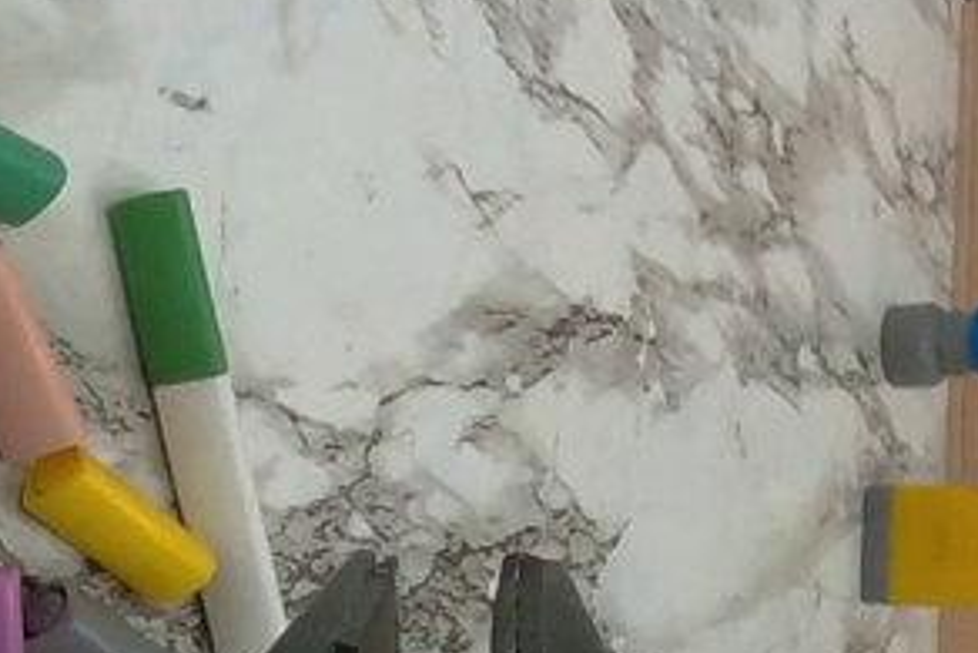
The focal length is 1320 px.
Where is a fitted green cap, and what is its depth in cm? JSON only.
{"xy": [155, 229], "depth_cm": 20.6}
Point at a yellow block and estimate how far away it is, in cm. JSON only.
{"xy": [82, 503], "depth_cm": 19.2}
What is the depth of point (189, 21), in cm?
22.2
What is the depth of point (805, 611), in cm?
43.5
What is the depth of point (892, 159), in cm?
51.5
